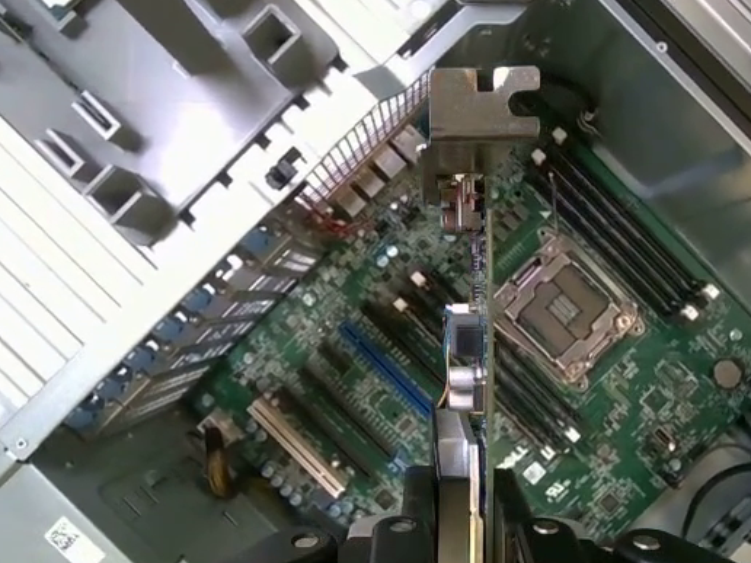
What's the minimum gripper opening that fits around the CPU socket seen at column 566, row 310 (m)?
0.080 metres wide.
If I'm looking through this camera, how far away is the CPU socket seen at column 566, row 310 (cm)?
Around 39.8 centimetres.
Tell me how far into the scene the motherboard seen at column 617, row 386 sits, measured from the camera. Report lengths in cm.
Roughly 40.1 centimetres from the viewpoint.
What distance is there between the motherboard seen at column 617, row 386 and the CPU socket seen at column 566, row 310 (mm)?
roughly 64 millimetres
